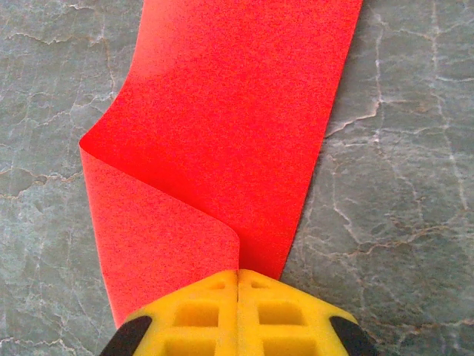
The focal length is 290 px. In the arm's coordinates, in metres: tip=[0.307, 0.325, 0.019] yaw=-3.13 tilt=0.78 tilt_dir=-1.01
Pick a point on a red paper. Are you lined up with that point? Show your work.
Red paper: pixel (200, 157)
Going straight down, the gripper lands at: (244, 283)
Offset right in the picture ≈ -0.016 m
Offset up in the picture ≈ 0.043 m
Picture right, in the arm's axes = (cos(yaw), sin(yaw)) = (cos(-3.13), sin(-3.13)) = (-1.000, -0.012)
Picture up, in the arm's axes = (-sin(yaw), cos(yaw)) = (0.012, -1.000)
Move = offset right × picture right + offset up × picture up = -0.016 × (-1.000, -0.012) + 0.043 × (0.012, -1.000) = (0.017, -0.043) m
Target = tip + move = (0.307, 0.325) + (0.017, -0.043) = (0.324, 0.282) m
Distance to move = √(0.017² + (-0.043)²) = 0.046 m
Lined up (within 0.02 m)? 0.046 ≥ 0.02, so no
